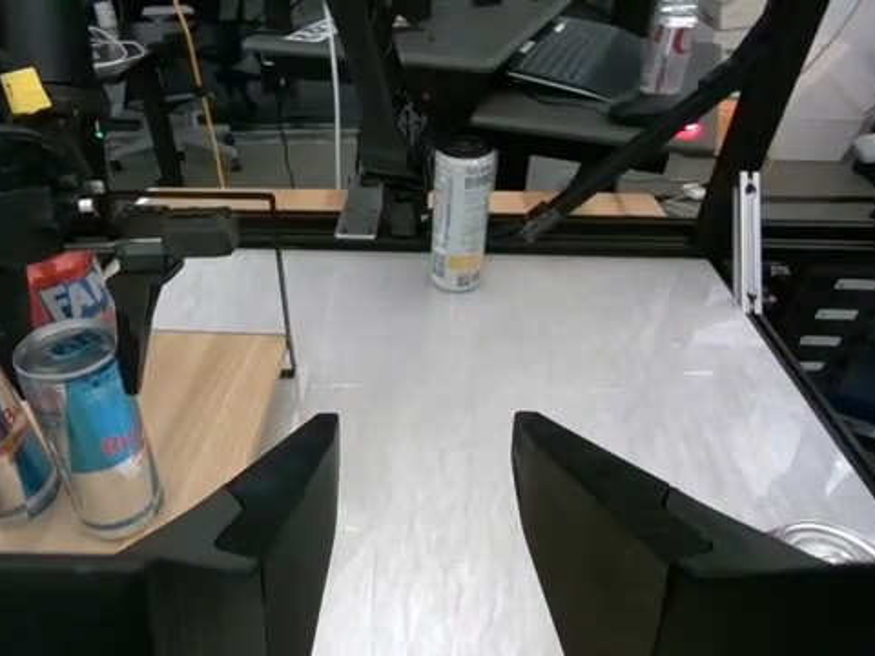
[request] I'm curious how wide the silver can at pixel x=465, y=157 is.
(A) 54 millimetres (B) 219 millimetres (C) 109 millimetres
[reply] (A) 54 millimetres
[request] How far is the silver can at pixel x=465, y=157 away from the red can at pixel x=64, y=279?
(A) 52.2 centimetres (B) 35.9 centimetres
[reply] (B) 35.9 centimetres
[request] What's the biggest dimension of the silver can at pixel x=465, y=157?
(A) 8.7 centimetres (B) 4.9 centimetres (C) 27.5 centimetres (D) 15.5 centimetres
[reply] (D) 15.5 centimetres
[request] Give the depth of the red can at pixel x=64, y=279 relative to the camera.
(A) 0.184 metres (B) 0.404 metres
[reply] (B) 0.404 metres
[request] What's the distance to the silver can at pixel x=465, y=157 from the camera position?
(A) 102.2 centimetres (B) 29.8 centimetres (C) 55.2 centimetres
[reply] (C) 55.2 centimetres
